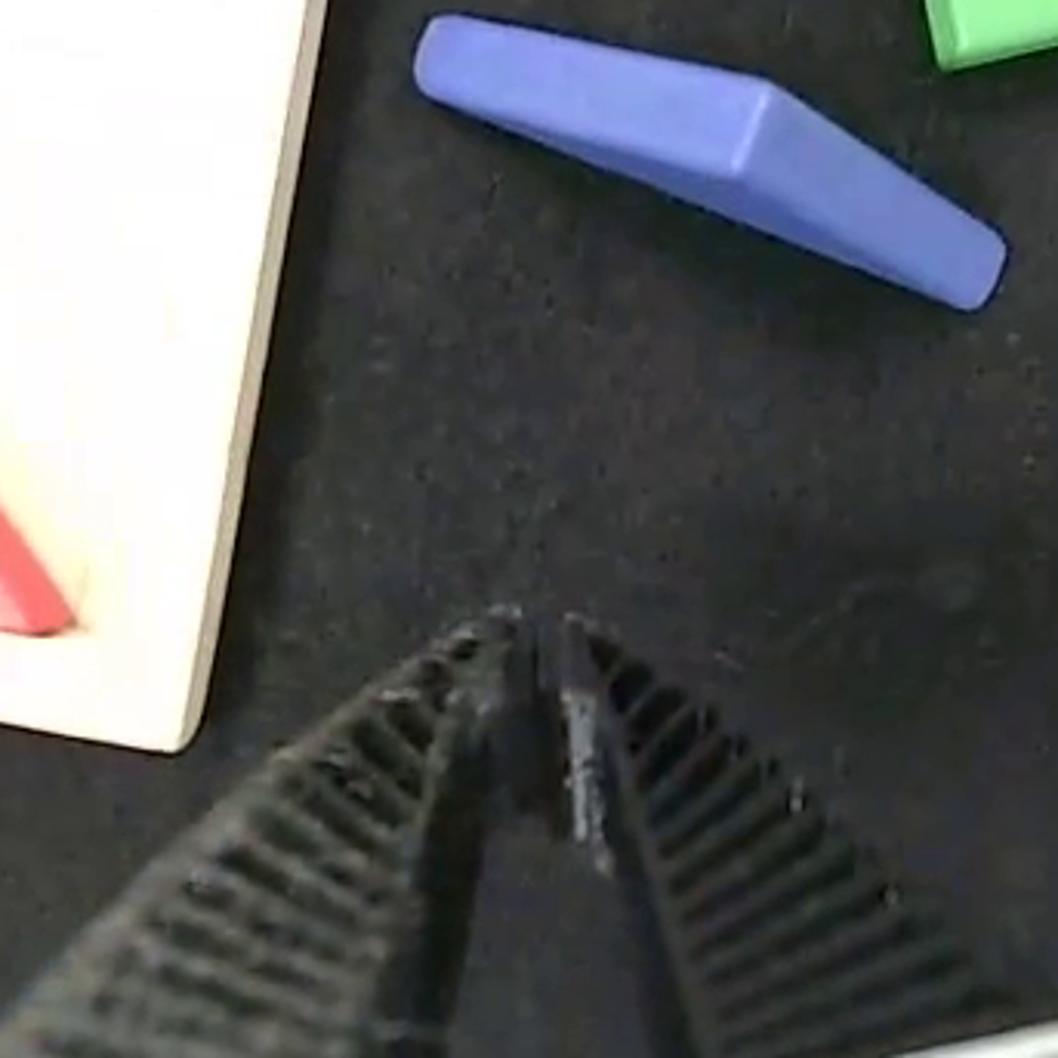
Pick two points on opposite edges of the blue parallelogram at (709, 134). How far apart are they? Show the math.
True size ≈ 6.8 cm
Opposite edges: (429, 23), (1005, 252)
Apparent size = √((1005 − 429)² + (252 − 23)²) = 620 px
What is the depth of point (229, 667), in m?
0.16
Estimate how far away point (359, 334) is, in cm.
15.5
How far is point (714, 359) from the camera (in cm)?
15.8
